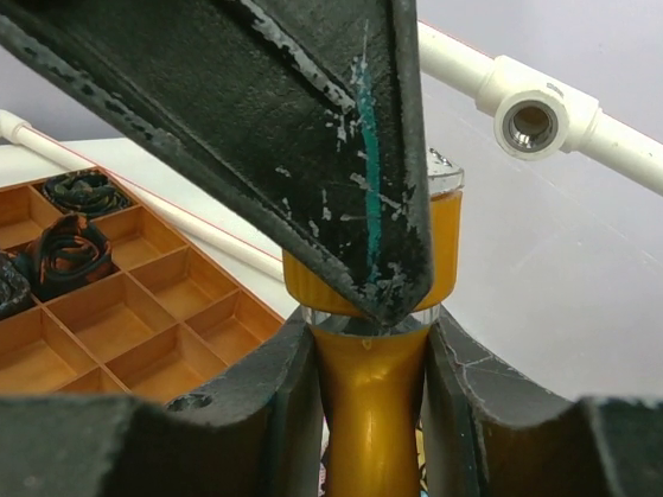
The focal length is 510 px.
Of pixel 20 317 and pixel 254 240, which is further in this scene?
pixel 254 240

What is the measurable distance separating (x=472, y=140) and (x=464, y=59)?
407mm

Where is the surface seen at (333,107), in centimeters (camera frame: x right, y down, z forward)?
(0.1, -2.2, 8.1)

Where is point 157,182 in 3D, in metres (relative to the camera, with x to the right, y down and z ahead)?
(-0.245, -0.094, 0.751)

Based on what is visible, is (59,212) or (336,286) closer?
(336,286)

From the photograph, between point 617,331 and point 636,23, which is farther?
point 617,331

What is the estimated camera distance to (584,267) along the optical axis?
1.960 feet

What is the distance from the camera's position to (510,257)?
66.7 centimetres

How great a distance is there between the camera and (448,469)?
76 millimetres

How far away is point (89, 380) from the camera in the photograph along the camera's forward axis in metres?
0.46

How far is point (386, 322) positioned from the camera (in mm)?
95

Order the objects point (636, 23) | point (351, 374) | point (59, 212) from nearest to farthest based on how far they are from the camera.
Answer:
point (351, 374) → point (636, 23) → point (59, 212)

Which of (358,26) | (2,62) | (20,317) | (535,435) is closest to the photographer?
(535,435)

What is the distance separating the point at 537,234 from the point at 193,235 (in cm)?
44.2

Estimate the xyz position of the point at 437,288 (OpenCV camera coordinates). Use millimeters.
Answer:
(22, 8, 104)

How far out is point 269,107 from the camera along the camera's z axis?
80mm

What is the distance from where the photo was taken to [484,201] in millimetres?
678

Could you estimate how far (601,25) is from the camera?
0.53 m

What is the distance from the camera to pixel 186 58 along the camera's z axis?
3.01 inches

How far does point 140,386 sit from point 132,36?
18.44 inches

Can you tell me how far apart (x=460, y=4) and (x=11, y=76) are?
1.937ft

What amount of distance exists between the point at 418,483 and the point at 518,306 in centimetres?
61.8

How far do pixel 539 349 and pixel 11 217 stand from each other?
2.140ft
